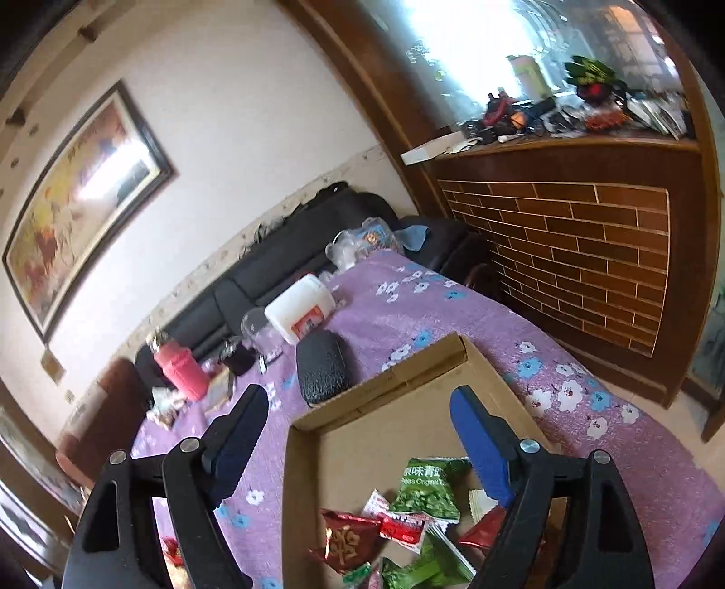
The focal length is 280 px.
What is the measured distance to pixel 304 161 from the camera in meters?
1.474

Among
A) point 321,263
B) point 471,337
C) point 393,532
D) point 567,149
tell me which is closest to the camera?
point 393,532

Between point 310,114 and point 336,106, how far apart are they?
18.0 cm

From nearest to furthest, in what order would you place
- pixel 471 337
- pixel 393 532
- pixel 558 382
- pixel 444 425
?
pixel 393 532 → pixel 558 382 → pixel 444 425 → pixel 471 337

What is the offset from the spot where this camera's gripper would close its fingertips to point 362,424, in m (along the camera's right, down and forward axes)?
(0.003, 0.082, 0.150)

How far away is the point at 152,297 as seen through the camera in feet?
4.798

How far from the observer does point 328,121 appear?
4.636 feet

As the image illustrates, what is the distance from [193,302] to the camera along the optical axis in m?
1.453

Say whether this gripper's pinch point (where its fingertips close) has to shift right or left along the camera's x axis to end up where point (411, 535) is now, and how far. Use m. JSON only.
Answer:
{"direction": "right", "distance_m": 0.036}

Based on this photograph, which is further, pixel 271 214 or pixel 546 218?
pixel 271 214

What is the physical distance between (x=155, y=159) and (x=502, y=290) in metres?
2.058

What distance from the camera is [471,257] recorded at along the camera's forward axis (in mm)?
1049

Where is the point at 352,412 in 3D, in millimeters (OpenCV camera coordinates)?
(-6, 106, 284)

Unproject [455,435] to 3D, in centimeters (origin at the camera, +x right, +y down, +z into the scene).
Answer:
(8.4, 10.5, 21.4)

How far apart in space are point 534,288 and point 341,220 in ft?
3.299

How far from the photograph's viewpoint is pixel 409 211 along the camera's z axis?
1.692 meters

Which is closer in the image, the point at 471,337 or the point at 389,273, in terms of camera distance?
the point at 471,337

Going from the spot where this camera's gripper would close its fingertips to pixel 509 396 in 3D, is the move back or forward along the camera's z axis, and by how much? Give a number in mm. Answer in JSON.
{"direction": "forward", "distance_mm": 51}

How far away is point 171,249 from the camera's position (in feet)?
4.636

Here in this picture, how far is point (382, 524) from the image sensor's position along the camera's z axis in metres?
0.160

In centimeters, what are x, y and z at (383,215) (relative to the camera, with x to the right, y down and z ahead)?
(13.8, -53.0, 144.8)

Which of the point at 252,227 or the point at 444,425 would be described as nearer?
the point at 444,425

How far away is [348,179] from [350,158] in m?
0.146

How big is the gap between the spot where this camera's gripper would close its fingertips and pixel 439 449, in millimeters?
134

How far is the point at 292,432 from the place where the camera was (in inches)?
10.92

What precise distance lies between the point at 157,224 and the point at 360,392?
1.742 meters

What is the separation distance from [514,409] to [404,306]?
0.786ft
